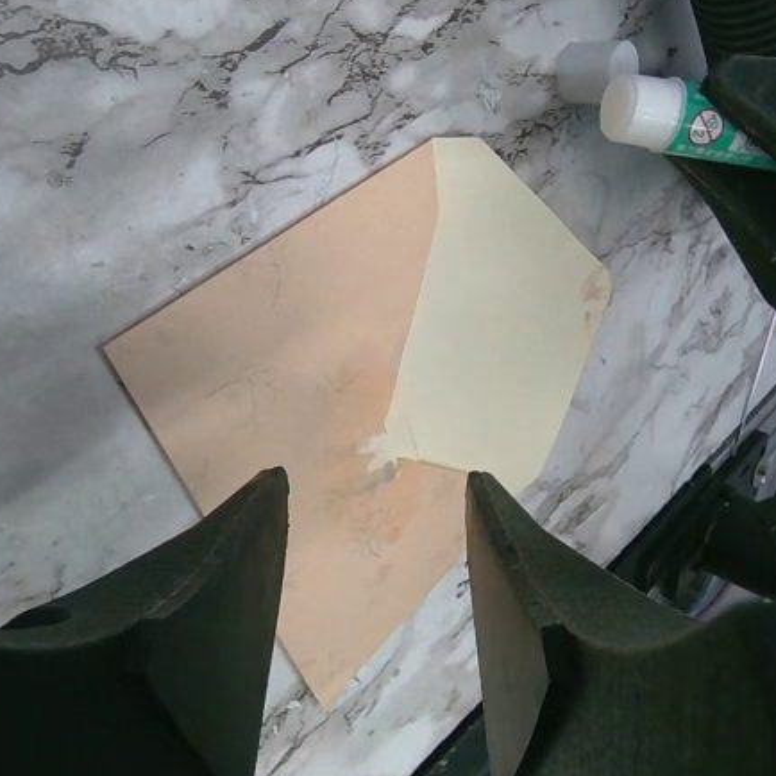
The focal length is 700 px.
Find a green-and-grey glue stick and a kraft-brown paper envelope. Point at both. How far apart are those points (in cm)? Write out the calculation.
Green-and-grey glue stick: pixel (658, 113), depth ≈ 18.4 cm
Kraft-brown paper envelope: pixel (435, 269), depth ≈ 22.6 cm
Gap in the image plane ≈ 6.7 cm
Depth gap = 22.6 - 18.4 = 4.2 cm
Distance = √(gap in the image plane² + depth gap²) = √(6.7² + 4.2²) = 7.9 cm
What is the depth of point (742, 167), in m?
0.211
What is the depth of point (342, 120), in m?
0.183
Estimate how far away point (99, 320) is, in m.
0.153
